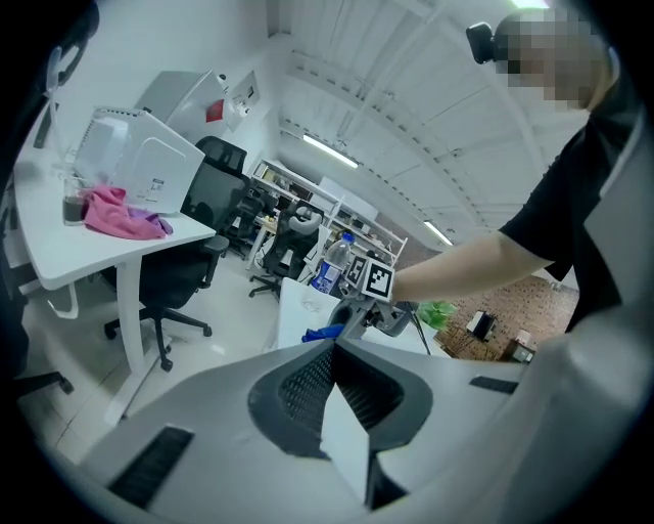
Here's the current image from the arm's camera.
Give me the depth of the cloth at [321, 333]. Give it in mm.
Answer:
267 mm
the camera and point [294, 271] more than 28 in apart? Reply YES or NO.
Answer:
YES
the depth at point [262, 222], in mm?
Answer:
2364 mm
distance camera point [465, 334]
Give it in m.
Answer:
2.672 m
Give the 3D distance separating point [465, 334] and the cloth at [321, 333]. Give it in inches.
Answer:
169.1 in
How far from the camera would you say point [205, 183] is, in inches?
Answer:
27.9 in
